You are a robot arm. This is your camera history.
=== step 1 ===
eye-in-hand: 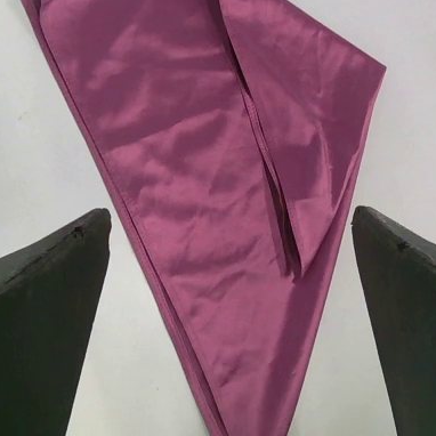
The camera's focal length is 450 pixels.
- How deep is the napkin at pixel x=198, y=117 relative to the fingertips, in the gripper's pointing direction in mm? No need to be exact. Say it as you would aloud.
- one hundred ninety-four millimetres
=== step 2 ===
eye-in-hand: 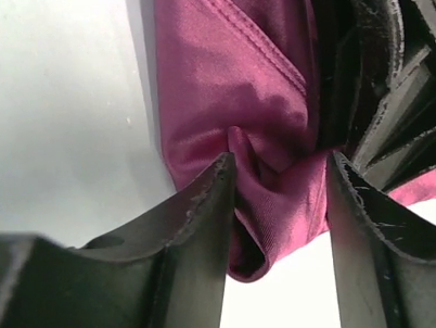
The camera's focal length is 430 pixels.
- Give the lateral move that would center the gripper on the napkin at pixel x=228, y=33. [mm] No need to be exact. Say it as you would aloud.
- left by sixteen millimetres
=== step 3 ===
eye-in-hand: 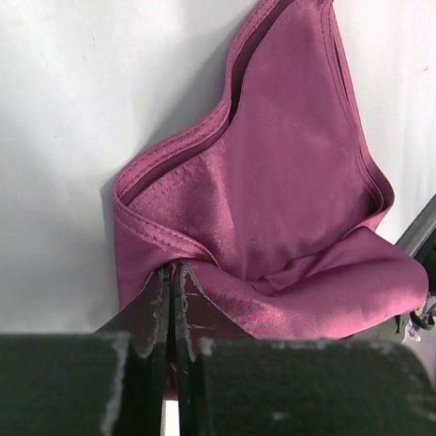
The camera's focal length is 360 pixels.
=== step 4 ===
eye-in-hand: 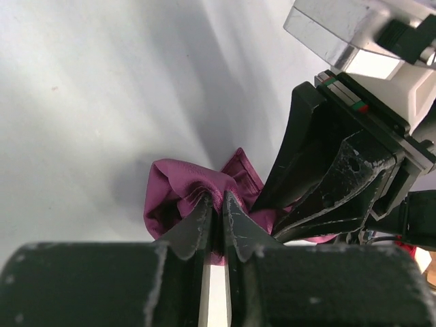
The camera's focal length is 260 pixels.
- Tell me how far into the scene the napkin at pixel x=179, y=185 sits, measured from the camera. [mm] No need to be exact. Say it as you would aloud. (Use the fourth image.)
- one hundred forty-six millimetres
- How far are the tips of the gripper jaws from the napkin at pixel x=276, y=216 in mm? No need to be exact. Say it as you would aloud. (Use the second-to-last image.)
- eighty-seven millimetres
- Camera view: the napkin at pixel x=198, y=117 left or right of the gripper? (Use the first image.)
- left
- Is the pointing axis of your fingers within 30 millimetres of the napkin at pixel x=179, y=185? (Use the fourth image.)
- yes
